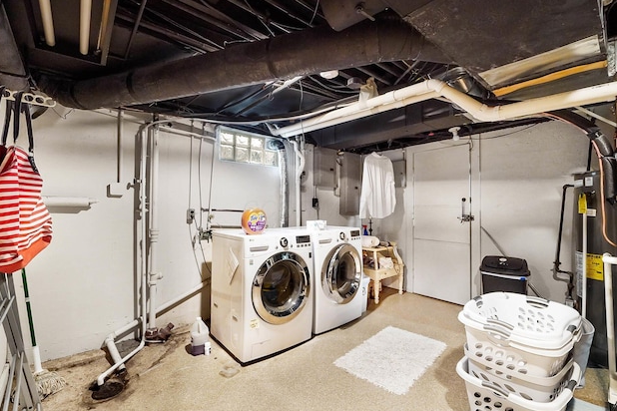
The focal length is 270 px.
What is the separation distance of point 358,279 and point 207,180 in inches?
80.8

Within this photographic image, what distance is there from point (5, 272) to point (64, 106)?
144 centimetres

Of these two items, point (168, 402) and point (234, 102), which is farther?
point (234, 102)

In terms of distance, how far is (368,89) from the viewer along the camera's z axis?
7.26 feet

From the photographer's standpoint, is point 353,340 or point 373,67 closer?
point 373,67

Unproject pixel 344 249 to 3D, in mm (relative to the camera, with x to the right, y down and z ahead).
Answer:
(389, 478, 2943)

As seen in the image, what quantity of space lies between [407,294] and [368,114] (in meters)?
2.81

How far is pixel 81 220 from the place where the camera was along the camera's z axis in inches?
91.6

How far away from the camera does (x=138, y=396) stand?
1.86 metres

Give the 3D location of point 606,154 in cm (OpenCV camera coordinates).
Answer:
(220, -38, 206)

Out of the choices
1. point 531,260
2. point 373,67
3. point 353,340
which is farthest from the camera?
point 531,260

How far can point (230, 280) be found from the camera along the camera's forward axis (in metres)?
2.40

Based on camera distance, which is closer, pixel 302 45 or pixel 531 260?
pixel 302 45

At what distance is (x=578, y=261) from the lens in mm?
2464

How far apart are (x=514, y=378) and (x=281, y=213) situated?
2.80 m

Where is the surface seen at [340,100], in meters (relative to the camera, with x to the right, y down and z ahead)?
(0.30, -0.99, 2.60)

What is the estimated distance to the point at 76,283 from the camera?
7.55ft

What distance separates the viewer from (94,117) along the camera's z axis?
2401 mm

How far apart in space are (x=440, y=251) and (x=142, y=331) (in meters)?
3.73

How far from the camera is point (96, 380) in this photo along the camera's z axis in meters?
1.99

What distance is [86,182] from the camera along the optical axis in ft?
7.73

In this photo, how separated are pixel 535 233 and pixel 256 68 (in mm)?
3451

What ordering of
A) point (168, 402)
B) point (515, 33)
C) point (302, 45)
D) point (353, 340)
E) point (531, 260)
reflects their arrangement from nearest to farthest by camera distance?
point (515, 33) → point (302, 45) → point (168, 402) → point (353, 340) → point (531, 260)
